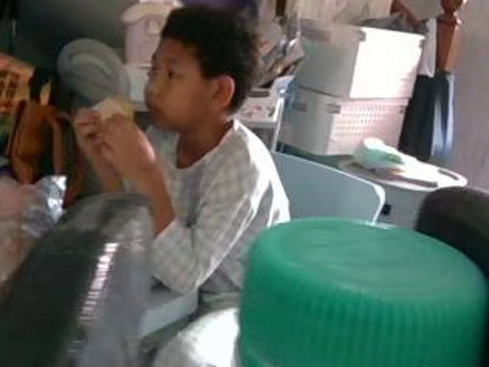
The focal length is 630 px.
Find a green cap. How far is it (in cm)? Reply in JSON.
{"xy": [362, 315], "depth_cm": 6.9}
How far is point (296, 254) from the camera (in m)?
0.079
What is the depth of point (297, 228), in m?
0.087
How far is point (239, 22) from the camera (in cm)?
112.3
